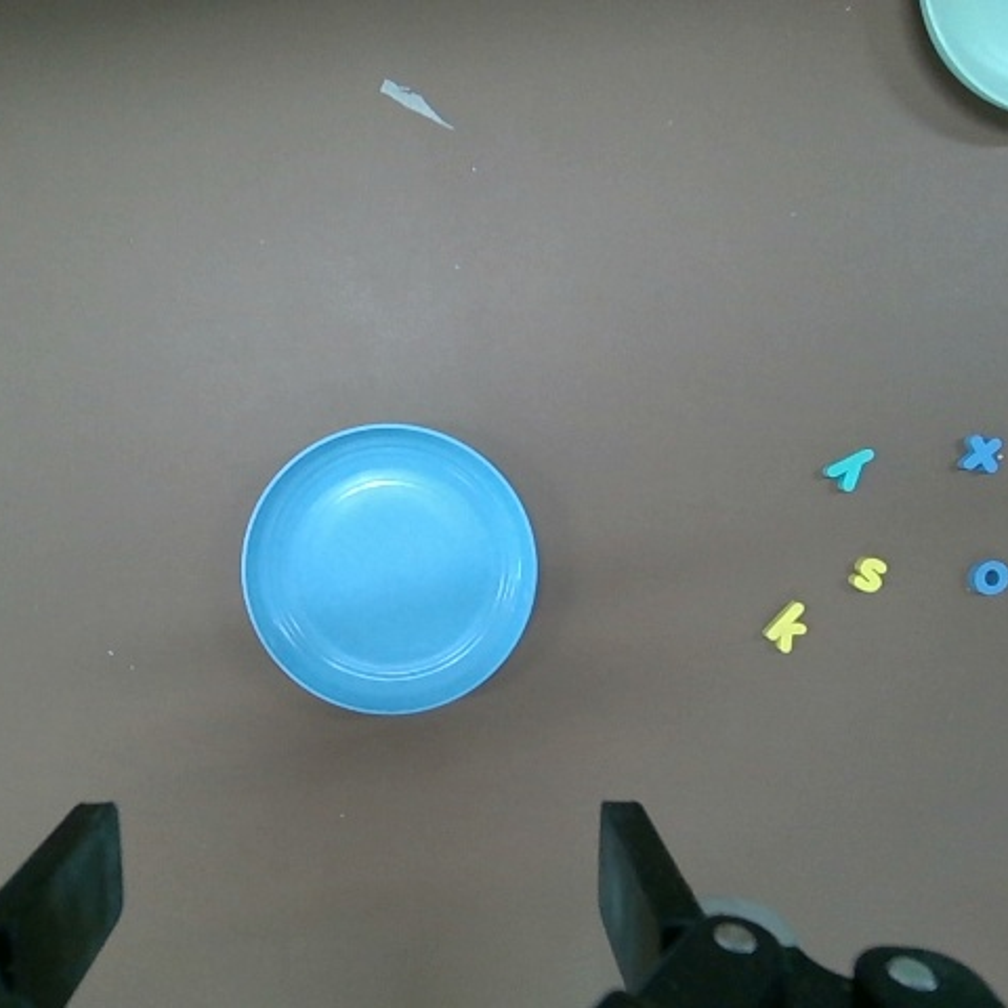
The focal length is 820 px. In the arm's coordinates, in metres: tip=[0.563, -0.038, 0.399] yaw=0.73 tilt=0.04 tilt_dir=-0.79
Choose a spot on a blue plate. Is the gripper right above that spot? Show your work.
Blue plate: pixel (389, 570)
Going straight down, the gripper lands at: (398, 529)
Offset right in the image ≈ -0.006 m
Offset up in the image ≈ -0.028 m
Image right, in the arm's axes = (cos(yaw), sin(yaw)) = (cos(0.73), sin(0.73)) = (0.745, 0.667)
Image up, in the arm's axes = (-sin(yaw), cos(yaw)) = (-0.667, 0.745)
Move = offset right · image right + offset up · image up = -0.006 · (0.745, 0.667) + (-0.028) · (-0.667, 0.745) = (0.014, -0.025) m
New position = tip + move = (0.563, -0.038) + (0.014, -0.025) = (0.577, -0.063) m
Distance to move = √(0.014² + (-0.025)²) = 0.029 m
Lined up (within 0.02 m)? 0.029 ≥ 0.02, so no
